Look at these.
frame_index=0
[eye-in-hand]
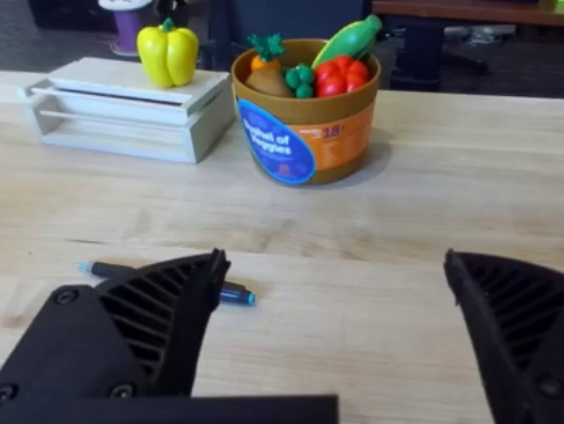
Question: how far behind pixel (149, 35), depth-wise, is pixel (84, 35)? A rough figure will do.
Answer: About 344 cm.

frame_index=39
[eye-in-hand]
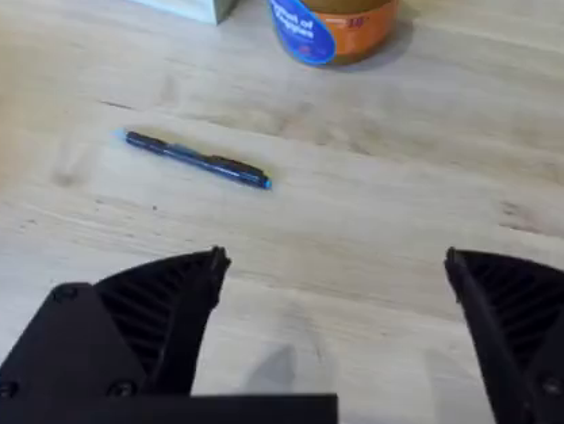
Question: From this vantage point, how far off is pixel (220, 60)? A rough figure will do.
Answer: About 48 cm.

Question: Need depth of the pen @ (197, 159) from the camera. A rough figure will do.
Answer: About 43 cm.

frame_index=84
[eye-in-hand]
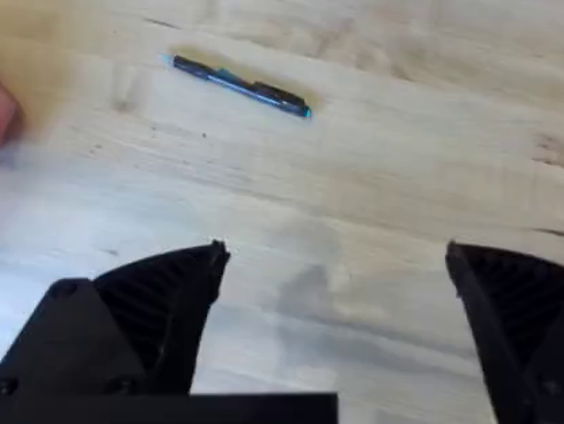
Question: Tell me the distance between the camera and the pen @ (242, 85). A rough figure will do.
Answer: About 45 cm.

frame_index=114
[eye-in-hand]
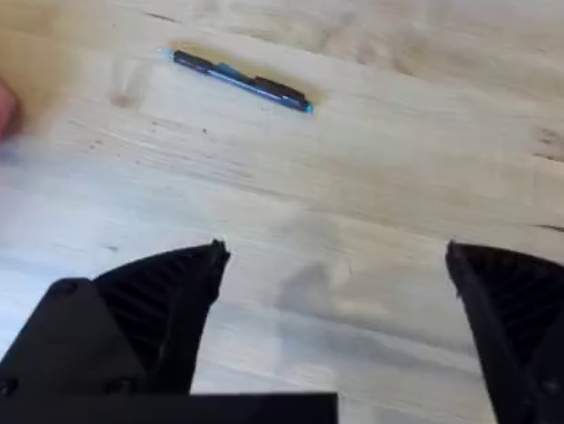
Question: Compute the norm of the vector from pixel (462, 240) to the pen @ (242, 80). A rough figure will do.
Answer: About 24 cm.

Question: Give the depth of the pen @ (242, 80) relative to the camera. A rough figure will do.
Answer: About 44 cm.

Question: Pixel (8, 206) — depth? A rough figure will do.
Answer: About 45 cm.

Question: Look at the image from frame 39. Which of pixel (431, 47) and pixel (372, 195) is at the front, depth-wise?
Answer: Pixel (372, 195).

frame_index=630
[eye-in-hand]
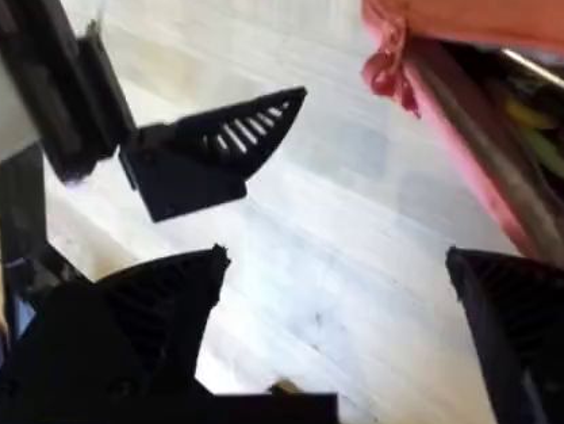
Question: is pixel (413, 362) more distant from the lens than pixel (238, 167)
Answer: Yes.

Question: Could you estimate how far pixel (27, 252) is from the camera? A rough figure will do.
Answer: About 82 cm.

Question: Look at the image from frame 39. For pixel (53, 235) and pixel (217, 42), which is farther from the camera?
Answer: Pixel (217, 42).

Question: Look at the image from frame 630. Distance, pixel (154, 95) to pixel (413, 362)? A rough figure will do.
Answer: About 33 cm.

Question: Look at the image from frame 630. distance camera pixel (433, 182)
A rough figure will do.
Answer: About 29 cm.

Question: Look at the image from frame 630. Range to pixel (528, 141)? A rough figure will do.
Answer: About 21 cm.

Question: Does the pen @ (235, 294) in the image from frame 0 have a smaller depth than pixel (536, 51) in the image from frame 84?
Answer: Yes.

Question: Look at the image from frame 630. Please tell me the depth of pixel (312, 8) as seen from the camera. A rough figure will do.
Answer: About 33 cm.

